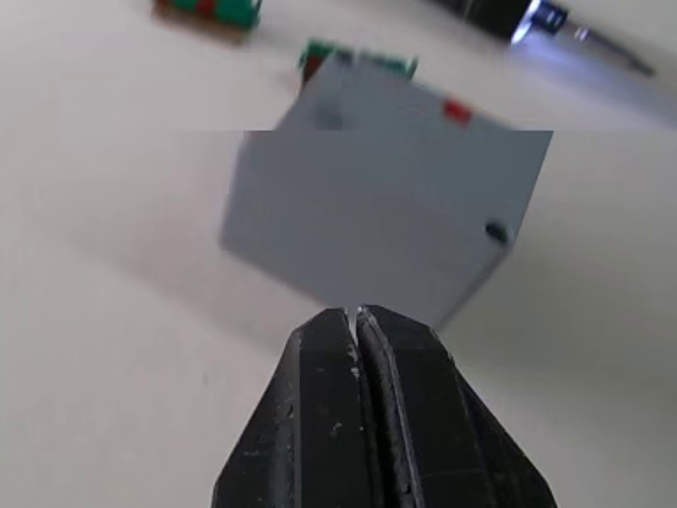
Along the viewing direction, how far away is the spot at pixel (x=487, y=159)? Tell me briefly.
The spot at pixel (x=487, y=159) sits about 21.8 centimetres away.
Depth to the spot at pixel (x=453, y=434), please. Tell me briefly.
That's 6.6 centimetres.
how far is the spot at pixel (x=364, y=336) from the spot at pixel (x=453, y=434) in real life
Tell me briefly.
2.1 centimetres or so.
